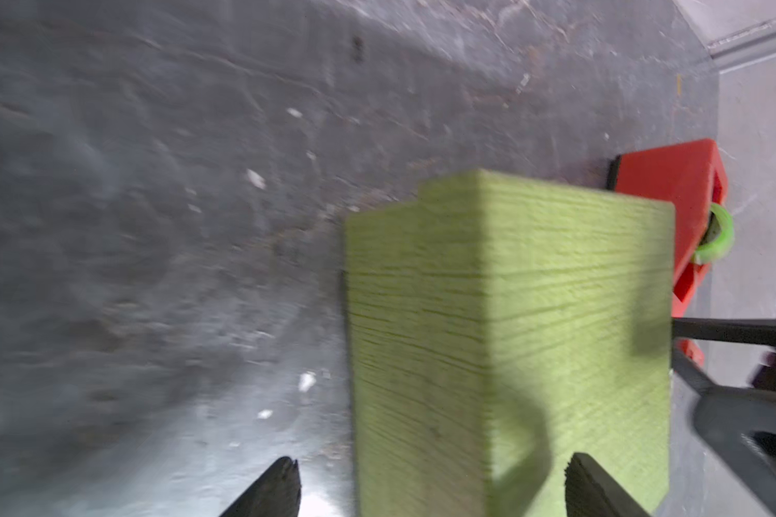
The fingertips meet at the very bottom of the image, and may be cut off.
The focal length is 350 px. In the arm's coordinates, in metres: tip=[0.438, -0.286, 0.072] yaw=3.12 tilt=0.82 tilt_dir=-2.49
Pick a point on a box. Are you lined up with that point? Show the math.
Box: at (507, 335)
Going straight down, the gripper lands at: (430, 482)
Error right in the picture ≈ 0.009 m
Error up in the picture ≈ 0.039 m
Picture right, in the arm's axes = (cos(yaw), sin(yaw)) = (cos(3.12), sin(3.12)) = (-1.000, 0.022)
Picture up, in the arm's axes = (-sin(yaw), cos(yaw)) = (-0.022, -1.000)
Move = error right × picture right + error up × picture up = 0.009 × (-1.000, 0.022) + 0.039 × (-0.022, -1.000) = (-0.010, -0.039) m
Goal = tip + move = (0.438, -0.286) + (-0.010, -0.039) = (0.428, -0.325) m
Length of the move = √((-0.010)² + (-0.039)²) = 0.040 m
Lined up (within 0.02 m)? 0.040 ≥ 0.02, so no
